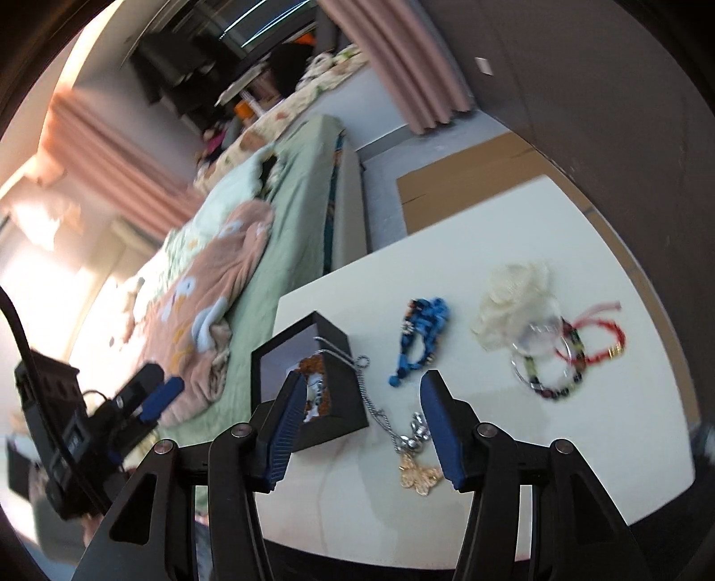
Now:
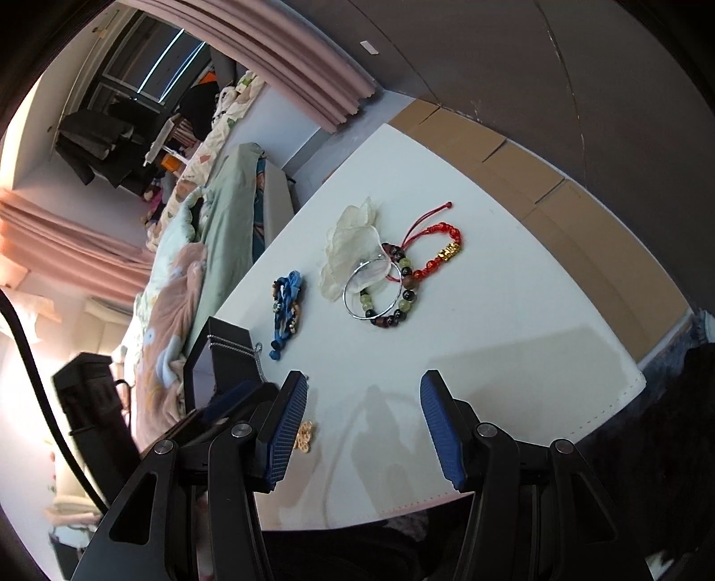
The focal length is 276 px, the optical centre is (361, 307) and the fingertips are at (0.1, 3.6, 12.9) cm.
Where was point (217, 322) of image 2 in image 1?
[324, 321]
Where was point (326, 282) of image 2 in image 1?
[487, 330]
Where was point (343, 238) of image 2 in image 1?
[528, 298]
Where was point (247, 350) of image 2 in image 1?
[350, 361]
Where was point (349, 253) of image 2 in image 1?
[525, 313]
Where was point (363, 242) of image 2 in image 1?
[541, 307]
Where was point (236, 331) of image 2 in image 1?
[339, 335]
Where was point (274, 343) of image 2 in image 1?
[401, 371]
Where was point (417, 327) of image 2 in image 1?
[576, 407]
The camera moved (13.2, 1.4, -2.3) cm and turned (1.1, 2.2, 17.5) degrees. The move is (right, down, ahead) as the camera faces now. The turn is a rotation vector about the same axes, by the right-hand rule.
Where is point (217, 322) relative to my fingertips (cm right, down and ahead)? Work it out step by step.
In image 1: (324, 321)
Lens distortion: too large to triangulate
Estimated depth: about 30.5 cm
Right of the camera: about -17.6 cm
Down from the camera: about 1.8 cm
Offset = (right, down, depth) - fingertips = (-17.6, 1.8, 30.5) - (0.1, 3.6, 12.9) = (-17.7, -1.8, 17.6) cm
If I closed now, would that point be between the fingertips? no
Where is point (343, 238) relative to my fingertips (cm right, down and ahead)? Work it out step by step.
In image 1: (528, 298)
Lens distortion: too large to triangulate
Estimated depth: about 22.0 cm
Right of the camera = (x - centre x) * depth / focal length = (343 - 361) * 22.0 / 276 = -1.4 cm
Down from the camera = (y - centre y) * depth / focal length = (238 - 307) * 22.0 / 276 = -5.5 cm
Offset = (right, down, depth) - fingertips = (-1.4, -5.5, 22.0) - (0.1, 3.6, 12.9) = (-1.5, -9.1, 9.1) cm
If I closed now, would that point be between the fingertips? no
